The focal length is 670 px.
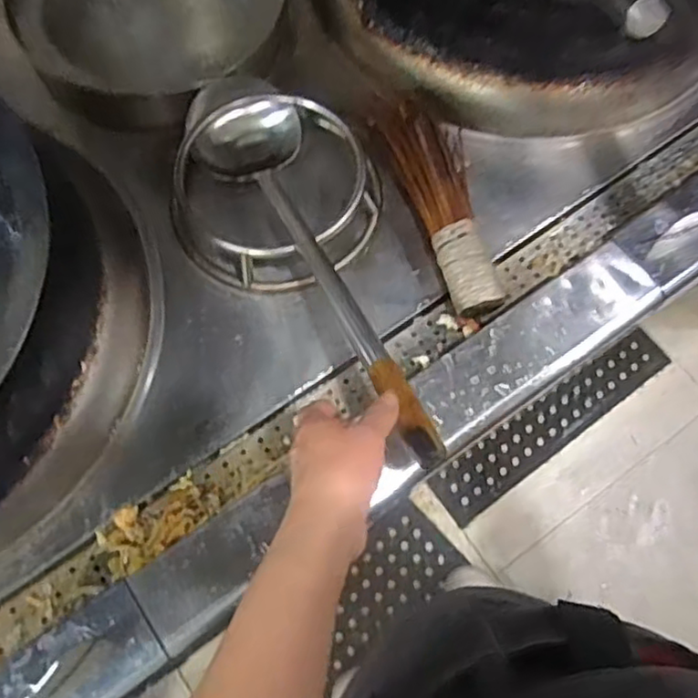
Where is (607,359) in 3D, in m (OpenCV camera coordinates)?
(0.553, 0.024, 1.433)

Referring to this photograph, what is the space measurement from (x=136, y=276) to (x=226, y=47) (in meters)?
0.414

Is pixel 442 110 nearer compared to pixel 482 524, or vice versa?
pixel 442 110

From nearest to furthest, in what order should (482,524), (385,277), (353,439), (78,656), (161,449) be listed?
1. (353,439)
2. (78,656)
3. (161,449)
4. (385,277)
5. (482,524)

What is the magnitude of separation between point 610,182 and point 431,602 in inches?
18.88

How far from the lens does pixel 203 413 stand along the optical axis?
0.654m

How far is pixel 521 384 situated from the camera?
610 mm

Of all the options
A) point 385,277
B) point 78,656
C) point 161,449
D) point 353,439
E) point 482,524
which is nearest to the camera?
point 353,439

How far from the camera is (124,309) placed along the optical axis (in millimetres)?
654

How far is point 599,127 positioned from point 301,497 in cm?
56.8

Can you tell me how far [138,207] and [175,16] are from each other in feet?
1.063

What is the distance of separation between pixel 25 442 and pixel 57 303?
0.124 meters

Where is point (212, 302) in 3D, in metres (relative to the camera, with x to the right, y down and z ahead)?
(-0.140, -0.048, 0.686)

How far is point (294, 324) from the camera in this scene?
0.670 m

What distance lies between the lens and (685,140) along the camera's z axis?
76.0 centimetres

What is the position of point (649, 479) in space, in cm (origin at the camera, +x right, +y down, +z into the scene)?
(62.0, 27.0, 137.8)

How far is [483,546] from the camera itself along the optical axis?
1.310 meters

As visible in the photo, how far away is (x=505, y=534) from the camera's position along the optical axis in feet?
4.331

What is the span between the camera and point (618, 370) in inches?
56.22

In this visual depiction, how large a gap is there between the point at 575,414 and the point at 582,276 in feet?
2.722

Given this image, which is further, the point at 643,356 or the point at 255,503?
the point at 643,356

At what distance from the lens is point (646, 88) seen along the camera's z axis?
72.9 cm
